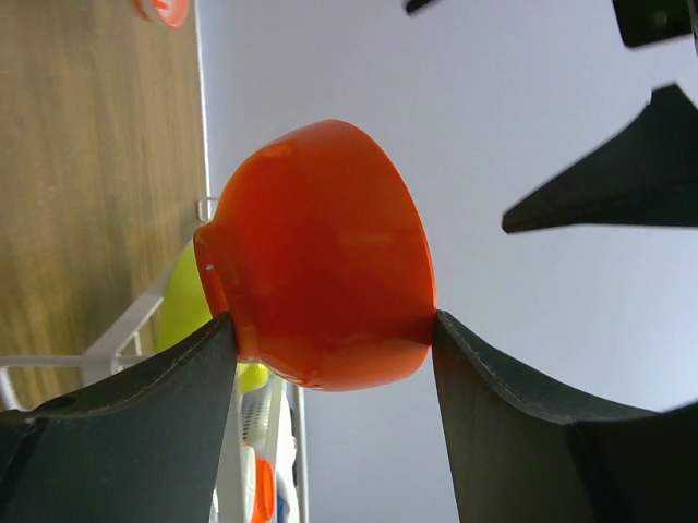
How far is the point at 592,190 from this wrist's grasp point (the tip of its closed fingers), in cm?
10.9

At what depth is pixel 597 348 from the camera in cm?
80.1

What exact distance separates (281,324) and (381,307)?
0.103 feet

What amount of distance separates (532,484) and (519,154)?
690 mm

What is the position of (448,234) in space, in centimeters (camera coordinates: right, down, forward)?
(16.0, -4.8, 71.0)

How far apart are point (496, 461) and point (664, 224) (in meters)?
0.124

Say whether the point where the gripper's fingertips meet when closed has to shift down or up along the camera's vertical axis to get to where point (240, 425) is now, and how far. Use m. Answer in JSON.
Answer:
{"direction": "down", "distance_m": 0.059}

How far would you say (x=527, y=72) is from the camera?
0.641 m

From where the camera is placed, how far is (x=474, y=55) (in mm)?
630

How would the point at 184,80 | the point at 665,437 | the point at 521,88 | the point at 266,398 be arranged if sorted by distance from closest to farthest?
the point at 665,437 < the point at 184,80 < the point at 266,398 < the point at 521,88

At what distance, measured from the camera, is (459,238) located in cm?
71.3

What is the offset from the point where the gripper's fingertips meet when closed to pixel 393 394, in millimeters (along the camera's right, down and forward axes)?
(82, 224, 644)

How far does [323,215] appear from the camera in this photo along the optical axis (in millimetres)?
132

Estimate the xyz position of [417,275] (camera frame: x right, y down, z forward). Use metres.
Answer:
(0.020, 0.003, 0.132)

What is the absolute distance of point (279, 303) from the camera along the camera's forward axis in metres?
0.133

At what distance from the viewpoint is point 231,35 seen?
1.934 feet

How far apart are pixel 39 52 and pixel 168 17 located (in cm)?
7.5

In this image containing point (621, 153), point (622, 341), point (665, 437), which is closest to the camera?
point (665, 437)

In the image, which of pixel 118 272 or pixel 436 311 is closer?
pixel 436 311

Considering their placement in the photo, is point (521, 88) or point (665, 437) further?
point (521, 88)

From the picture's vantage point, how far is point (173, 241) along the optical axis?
458 mm

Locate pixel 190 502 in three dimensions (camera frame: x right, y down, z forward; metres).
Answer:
(-0.038, 0.057, 0.100)

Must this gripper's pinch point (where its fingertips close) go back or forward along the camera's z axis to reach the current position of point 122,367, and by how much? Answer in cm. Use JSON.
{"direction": "forward", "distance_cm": 4.7}

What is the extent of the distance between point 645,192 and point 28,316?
0.281 metres

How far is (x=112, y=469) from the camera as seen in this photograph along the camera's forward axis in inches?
2.68

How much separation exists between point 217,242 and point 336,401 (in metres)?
0.696

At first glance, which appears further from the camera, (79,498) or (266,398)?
(266,398)
